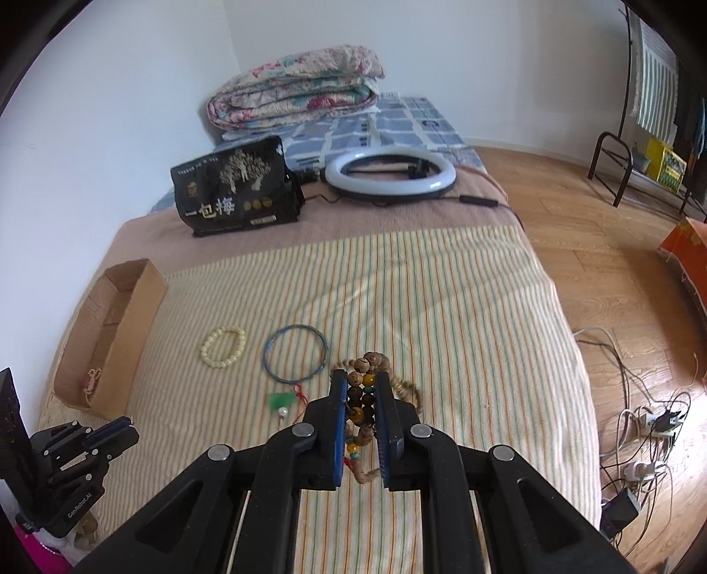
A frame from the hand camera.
**Question:** Of the surface at 555,375 and the surface at 142,321, which has the smaller depth?
**Answer:** the surface at 555,375

**Question:** What is the depth value of the surface at 264,282 in millimeters?
**Answer:** 349 mm

**Question:** I need to know which of the surface at 401,86 and the surface at 467,410 is farther from the camera.
**Answer:** the surface at 401,86

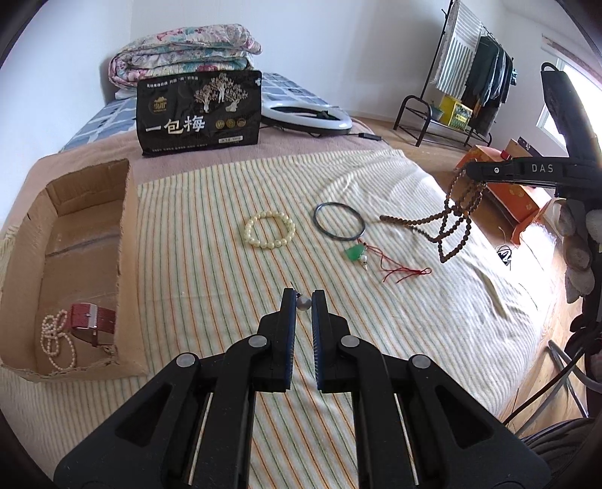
**Question:** Of the surface at 394,186 and the surface at 500,249, which has the smaller depth?
**Answer:** the surface at 394,186

**Question:** What is the depth value of the surface at 413,402 in millimeters?
**Answer:** 52 mm

**Question:** I need to know which of the surface at 109,178 and the surface at 209,72 is farther from the camera.
**Answer:** the surface at 209,72

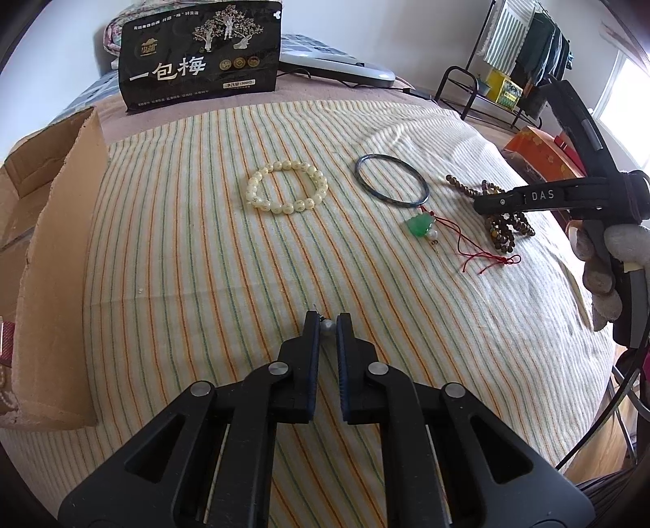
**Question:** Of the surface at 527,312 and the surface at 257,344, which has the smaller depth?
**Answer:** the surface at 257,344

**Question:** What is the depth value of the surface at 259,265 in millimeters?
**Answer:** 138 mm

**Question:** I need to know which of the surface at 384,217 and the surface at 250,265 is farther from the camera.
**Answer:** the surface at 384,217

